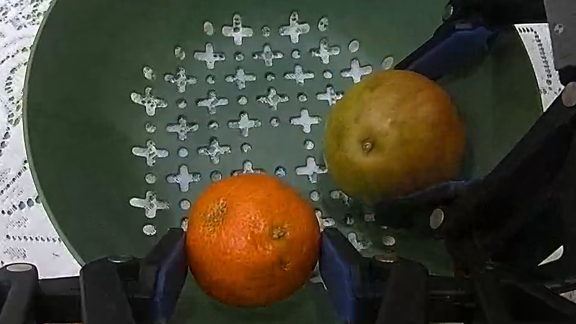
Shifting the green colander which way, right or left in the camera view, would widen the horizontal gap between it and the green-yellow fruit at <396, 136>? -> left
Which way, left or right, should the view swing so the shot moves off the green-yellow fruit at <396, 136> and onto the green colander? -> left
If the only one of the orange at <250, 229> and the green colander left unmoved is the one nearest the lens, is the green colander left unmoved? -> no
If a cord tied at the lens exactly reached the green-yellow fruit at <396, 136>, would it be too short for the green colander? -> yes
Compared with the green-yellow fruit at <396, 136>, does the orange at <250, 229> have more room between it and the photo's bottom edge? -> no
